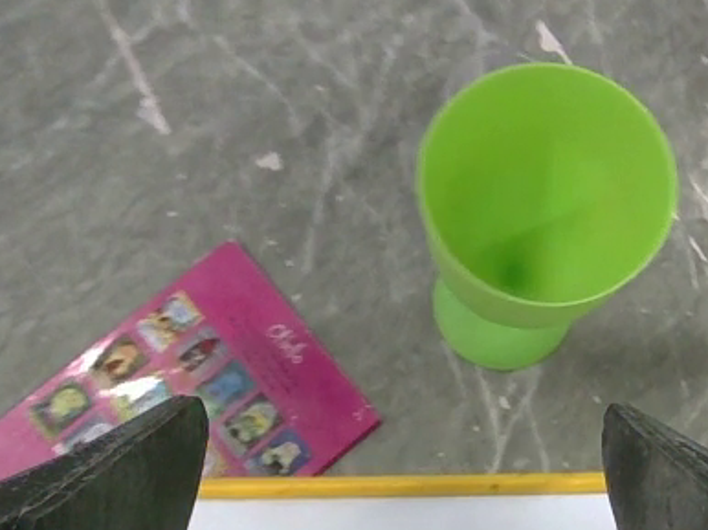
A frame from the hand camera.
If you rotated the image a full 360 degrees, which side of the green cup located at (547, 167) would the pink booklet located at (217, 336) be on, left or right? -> left
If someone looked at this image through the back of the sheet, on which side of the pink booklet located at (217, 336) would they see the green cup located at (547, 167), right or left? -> left
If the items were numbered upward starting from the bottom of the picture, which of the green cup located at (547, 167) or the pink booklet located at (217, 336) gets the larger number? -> the green cup
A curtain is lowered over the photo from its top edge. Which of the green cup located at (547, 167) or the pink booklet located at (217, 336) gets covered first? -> the green cup
